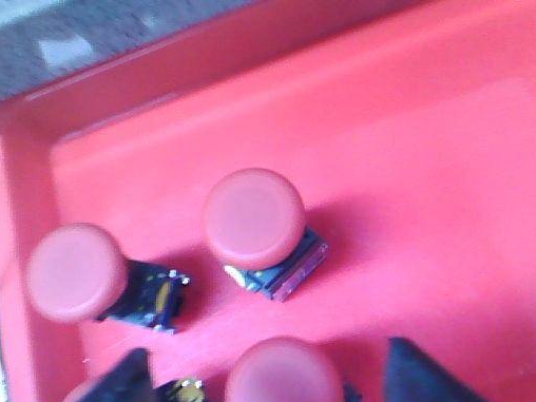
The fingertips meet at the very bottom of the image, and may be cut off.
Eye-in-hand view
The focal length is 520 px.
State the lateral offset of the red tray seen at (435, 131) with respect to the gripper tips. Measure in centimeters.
About 8.1 cm to the right.
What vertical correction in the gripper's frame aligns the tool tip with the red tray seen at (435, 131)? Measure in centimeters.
Move the gripper 3.0 cm up.
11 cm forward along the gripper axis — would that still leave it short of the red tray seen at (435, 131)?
Yes.
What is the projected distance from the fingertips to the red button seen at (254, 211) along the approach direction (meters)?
The red button seen at (254, 211): 0.080 m.
